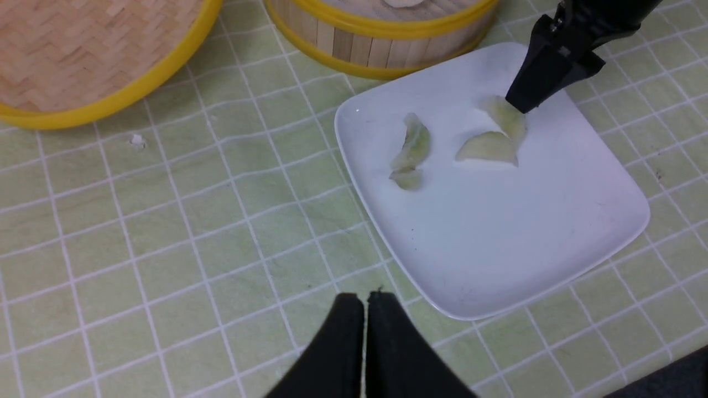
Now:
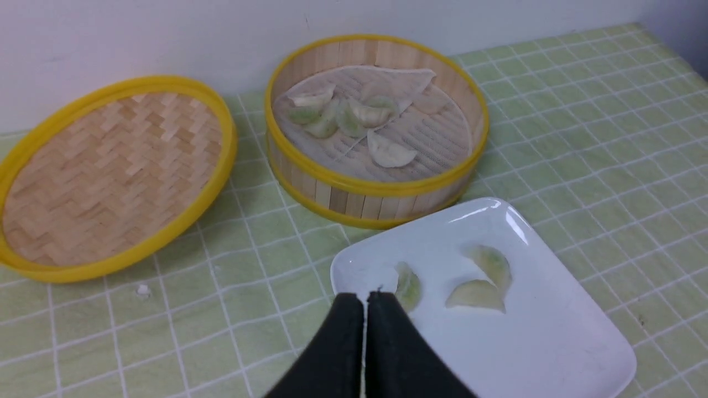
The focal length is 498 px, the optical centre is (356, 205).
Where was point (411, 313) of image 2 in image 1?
[420, 166]
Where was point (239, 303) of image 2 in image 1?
[239, 154]
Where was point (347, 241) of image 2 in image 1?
[352, 91]
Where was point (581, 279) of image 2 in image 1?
[600, 133]
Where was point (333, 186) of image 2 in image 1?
[336, 26]
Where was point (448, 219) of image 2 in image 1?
[463, 67]
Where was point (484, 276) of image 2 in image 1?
[498, 129]
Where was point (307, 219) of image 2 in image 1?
[308, 67]
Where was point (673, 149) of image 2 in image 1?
out of view
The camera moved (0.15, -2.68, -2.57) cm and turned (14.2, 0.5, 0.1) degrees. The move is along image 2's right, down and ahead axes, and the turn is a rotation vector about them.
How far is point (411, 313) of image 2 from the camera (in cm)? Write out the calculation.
In image 1: (420, 166)
Lens distortion: small
With the camera's turn undone = (420, 166) rotated by (-14.2, -0.5, -0.1) degrees = (416, 290)
Shift in y = 290 - 313 = -23 px
Pixels from centre = 290 - 205 = 85 px
Depth = (focal length × move down - pixels from centre × move ahead) / shift = (498 × (-2.68) - 85 × (-2.57)) / (-23) = (-1334.64 - (-218.45)) / (-23) = -1116.19 / (-23) = 48.5 cm
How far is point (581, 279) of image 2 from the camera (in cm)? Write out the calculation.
In image 1: (600, 133)
Lens distortion: small
With the camera's turn undone = (600, 133) rotated by (-14.2, -0.5, -0.1) degrees = (593, 257)
Shift in y = 257 - 279 = -22 px
Pixels from centre = 257 - 205 = 52 px
Depth = (focal length × move down - pixels from centre × move ahead) / shift = (498 × (-2.68) - 52 × (-2.57)) / (-22) = (-1334.64 - (-133.64)) / (-22) = -1201 / (-22) = 54.6 cm
